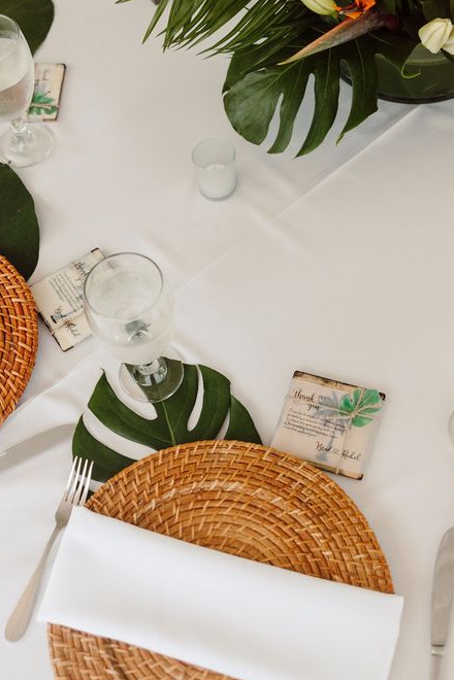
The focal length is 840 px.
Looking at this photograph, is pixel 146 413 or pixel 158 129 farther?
pixel 158 129

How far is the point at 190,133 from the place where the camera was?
1.05 m

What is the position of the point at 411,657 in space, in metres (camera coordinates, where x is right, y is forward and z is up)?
(0.16, 0.73, -0.27)

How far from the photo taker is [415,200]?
3.20 ft

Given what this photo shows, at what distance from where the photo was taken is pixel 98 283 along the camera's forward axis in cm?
87

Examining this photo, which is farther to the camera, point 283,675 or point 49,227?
point 49,227

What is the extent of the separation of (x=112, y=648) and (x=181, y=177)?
55 cm

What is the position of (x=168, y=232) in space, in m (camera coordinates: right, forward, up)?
(-0.07, 0.99, 0.13)

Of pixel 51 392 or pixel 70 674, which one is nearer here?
pixel 70 674

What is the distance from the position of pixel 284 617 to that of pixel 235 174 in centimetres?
51

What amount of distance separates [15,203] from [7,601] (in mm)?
469

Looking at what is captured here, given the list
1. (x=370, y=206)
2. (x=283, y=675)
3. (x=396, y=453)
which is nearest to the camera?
(x=283, y=675)

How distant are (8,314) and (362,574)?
1.52ft

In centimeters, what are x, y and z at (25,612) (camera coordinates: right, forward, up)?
(-18, 77, -25)

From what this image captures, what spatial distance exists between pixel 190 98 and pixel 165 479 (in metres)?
0.52

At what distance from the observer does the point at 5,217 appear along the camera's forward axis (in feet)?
3.30

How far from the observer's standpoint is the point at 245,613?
2.42ft

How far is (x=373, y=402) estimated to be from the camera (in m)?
0.85

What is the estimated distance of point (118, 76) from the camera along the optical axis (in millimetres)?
1108

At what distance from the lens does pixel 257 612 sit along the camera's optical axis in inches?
29.1

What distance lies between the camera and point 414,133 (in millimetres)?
1021

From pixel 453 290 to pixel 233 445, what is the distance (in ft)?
0.98

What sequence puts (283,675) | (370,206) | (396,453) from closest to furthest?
(283,675)
(396,453)
(370,206)
